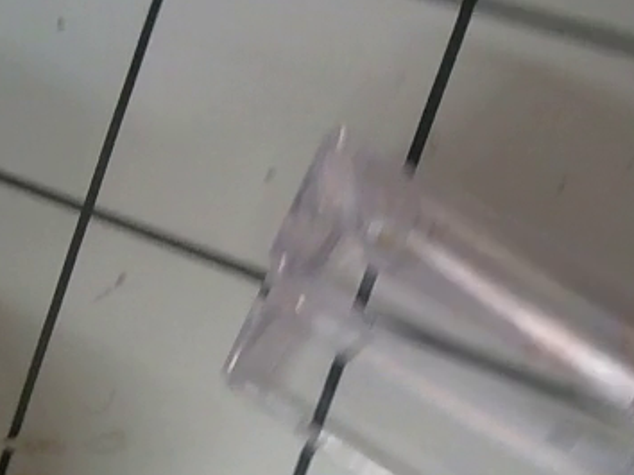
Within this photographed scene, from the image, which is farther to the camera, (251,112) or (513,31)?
(251,112)

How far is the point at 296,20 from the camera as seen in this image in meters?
0.230

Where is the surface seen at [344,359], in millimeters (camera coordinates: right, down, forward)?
(9, 37, 215)

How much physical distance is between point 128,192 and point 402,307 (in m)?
0.100

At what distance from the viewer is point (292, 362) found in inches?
8.67

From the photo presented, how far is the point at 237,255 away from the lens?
0.229 m

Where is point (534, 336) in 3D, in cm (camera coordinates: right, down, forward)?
(6.3, 2.9, 20.0)

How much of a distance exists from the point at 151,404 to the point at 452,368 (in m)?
0.099

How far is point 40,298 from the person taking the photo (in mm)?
247

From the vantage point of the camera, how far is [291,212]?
22.5 centimetres

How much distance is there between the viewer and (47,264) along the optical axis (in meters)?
0.248

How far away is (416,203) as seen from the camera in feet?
0.702

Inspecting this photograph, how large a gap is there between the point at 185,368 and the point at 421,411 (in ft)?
0.256

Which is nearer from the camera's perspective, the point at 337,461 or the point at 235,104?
the point at 337,461

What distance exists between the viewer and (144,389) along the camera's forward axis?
233 mm

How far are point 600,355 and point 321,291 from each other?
0.278 feet
